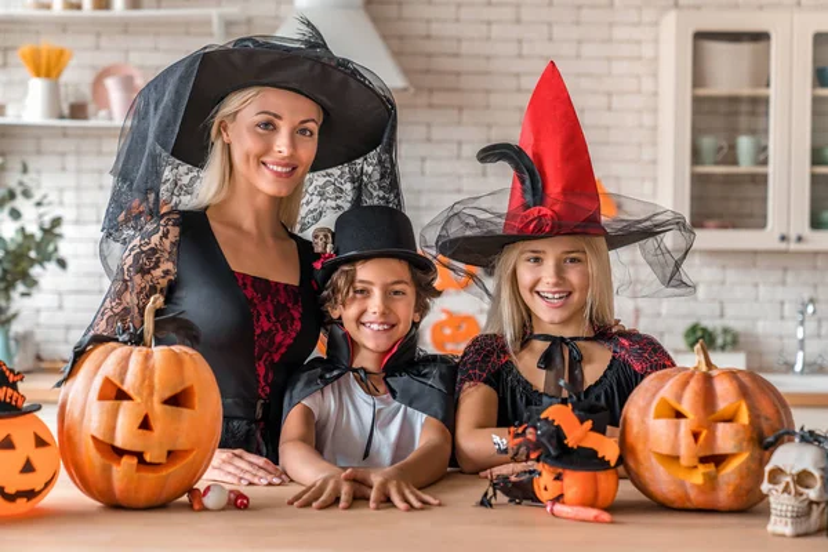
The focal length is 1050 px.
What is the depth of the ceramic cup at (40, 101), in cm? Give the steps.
Opposite edges: (41, 77), (41, 120)
True size: about 18.2 cm
Size in the image = 120 - 77 = 43 px
Distance = focal length * true size / size in the image = 1050 * 18.2 / 43 = 444.4 cm
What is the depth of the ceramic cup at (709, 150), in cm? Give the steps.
Opposite edges: (695, 150), (728, 150)
True size: about 14.1 cm
Size in the image = 728 - 695 = 33 px
Distance = focal length * true size / size in the image = 1050 * 14.1 / 33 = 448.6 cm
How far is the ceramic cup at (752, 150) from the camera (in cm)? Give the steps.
Opposite edges: (749, 134), (749, 167)
True size: about 14.0 cm
Size in the image = 167 - 134 = 33 px
Distance = focal length * true size / size in the image = 1050 * 14.0 / 33 = 445.5 cm
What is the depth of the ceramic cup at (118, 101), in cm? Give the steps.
Opposite edges: (121, 74), (121, 122)
True size: about 20.4 cm
Size in the image = 122 - 74 = 48 px
Distance = focal length * true size / size in the image = 1050 * 20.4 / 48 = 446.2 cm
